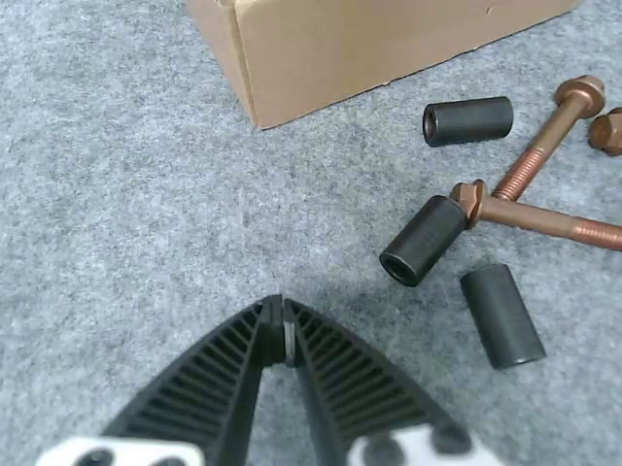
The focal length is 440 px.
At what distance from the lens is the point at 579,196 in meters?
0.19

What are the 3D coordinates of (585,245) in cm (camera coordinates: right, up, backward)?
(11.2, -0.5, -17.9)

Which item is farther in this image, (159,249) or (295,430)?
(159,249)

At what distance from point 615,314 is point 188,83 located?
0.695 ft

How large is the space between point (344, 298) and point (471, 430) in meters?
0.06

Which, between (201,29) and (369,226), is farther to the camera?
(201,29)

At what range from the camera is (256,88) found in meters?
0.17

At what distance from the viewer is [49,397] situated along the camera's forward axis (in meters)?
0.15

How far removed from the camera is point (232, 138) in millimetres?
203

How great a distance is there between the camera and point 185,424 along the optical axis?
0.269 ft

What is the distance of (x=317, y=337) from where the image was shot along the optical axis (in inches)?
4.38

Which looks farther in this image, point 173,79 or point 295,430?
point 173,79

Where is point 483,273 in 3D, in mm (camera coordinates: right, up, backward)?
(62, -14, -158)

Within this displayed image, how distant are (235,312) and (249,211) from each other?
0.145 ft

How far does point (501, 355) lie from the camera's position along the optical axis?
14.9 centimetres

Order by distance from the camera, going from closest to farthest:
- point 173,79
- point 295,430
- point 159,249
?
point 295,430 → point 159,249 → point 173,79

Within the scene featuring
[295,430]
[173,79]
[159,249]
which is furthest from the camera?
[173,79]

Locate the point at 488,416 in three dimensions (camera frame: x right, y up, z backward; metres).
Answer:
(0.062, -0.063, -0.152)

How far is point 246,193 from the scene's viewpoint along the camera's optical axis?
0.19m

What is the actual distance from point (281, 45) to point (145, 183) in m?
0.09

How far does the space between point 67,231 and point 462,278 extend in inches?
6.28

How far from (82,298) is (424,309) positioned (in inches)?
5.21

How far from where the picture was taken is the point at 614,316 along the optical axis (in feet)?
0.55
